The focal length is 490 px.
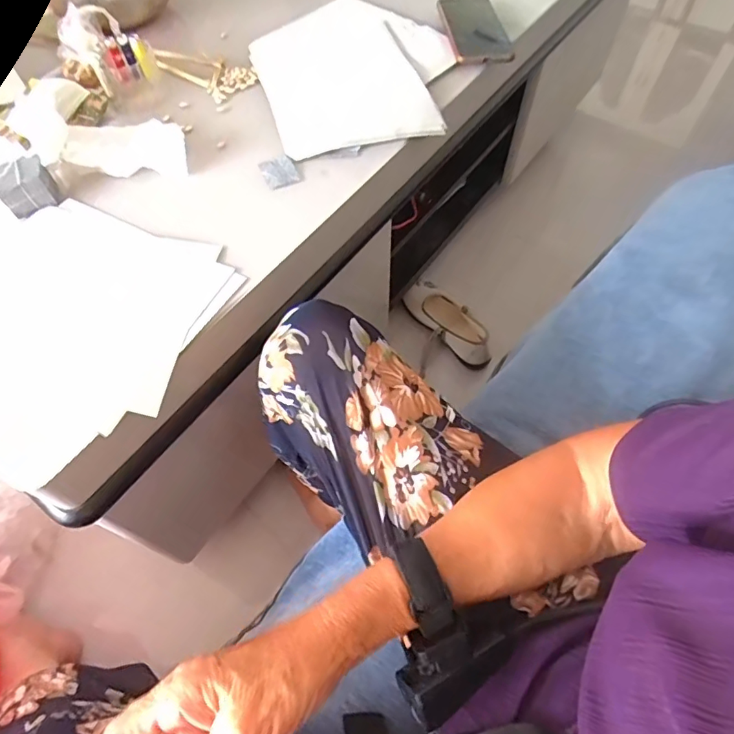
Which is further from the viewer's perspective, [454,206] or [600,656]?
[454,206]

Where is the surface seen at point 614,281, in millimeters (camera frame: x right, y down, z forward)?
(275, -95, 557)

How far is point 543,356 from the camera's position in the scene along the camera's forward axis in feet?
1.710

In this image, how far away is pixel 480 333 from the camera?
924 millimetres

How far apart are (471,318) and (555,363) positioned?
0.438 m

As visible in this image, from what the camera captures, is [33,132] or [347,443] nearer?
[347,443]

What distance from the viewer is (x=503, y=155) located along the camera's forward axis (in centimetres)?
105.8

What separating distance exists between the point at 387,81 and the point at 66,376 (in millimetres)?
567

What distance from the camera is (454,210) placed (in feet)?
3.490

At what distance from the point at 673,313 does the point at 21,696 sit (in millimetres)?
765

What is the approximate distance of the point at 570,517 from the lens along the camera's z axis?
1.088 feet

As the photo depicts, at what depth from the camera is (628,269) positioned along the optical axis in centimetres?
56.2

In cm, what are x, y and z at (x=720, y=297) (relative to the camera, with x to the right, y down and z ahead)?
(36.5, -7.2, 51.8)

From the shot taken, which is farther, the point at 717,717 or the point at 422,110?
the point at 422,110

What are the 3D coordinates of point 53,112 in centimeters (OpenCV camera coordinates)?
(-35.4, -28.8, 54.8)

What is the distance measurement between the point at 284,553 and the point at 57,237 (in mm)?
561

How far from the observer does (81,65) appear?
634 mm

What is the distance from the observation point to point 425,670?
29.7 cm

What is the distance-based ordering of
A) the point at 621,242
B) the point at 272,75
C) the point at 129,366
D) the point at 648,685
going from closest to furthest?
the point at 648,685, the point at 129,366, the point at 621,242, the point at 272,75

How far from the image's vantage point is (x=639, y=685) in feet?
0.696

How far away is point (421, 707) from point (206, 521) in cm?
58.5

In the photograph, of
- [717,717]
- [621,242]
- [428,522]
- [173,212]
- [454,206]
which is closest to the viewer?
[717,717]

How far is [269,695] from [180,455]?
56.5cm
